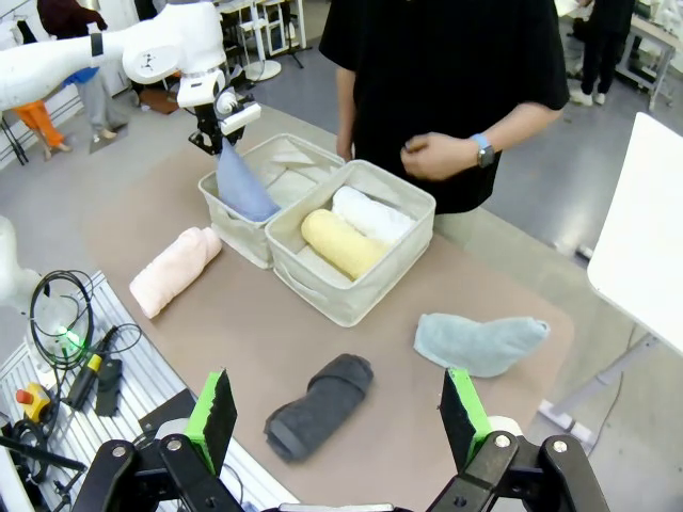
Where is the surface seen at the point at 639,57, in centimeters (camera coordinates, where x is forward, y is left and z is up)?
(309.0, -352.9, 246.2)

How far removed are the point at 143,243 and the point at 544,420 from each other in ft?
5.473

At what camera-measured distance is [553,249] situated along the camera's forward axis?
6.441 ft

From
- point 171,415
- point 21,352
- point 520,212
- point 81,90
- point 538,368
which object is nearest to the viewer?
point 538,368

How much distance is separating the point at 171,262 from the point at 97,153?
2761 mm

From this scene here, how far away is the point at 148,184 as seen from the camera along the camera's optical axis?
1026 mm

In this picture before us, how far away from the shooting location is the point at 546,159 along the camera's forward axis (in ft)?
7.903

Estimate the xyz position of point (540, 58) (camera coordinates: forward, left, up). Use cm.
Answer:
(56.7, -36.1, 37.6)

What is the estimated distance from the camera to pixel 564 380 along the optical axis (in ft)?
5.059

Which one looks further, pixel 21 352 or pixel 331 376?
pixel 21 352

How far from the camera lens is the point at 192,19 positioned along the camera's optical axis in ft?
1.676

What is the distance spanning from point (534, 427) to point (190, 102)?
1.692m

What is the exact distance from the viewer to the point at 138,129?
9.348 ft

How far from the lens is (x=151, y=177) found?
3.417ft

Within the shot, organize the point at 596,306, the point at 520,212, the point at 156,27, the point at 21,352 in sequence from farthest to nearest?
the point at 520,212 → the point at 596,306 → the point at 21,352 → the point at 156,27

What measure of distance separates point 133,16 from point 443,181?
394.4 centimetres

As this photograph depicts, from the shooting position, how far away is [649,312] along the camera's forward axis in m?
0.714

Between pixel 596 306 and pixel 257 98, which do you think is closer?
pixel 596 306

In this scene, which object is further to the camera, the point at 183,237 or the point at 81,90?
the point at 81,90

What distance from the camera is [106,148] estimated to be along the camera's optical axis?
2.728 m

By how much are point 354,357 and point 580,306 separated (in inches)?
64.96

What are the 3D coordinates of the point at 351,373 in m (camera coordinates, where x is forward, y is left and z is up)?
(0.607, -0.016, -0.175)

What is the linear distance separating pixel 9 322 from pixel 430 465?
254.0 cm
